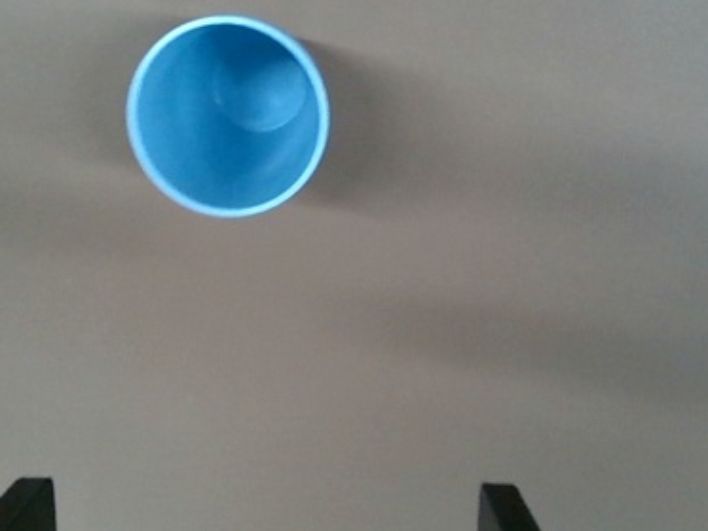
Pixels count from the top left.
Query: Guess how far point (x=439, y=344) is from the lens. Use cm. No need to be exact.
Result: 43 centimetres
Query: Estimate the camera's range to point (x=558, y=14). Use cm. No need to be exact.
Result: 36 centimetres
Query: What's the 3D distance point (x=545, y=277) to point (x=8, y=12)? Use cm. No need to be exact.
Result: 32 centimetres
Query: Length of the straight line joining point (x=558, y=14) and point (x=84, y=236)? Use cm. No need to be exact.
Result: 28 centimetres
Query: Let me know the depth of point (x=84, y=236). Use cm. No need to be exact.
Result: 40 centimetres
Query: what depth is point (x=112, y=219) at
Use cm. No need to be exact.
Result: 40 centimetres
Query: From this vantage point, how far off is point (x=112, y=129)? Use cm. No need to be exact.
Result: 38 centimetres
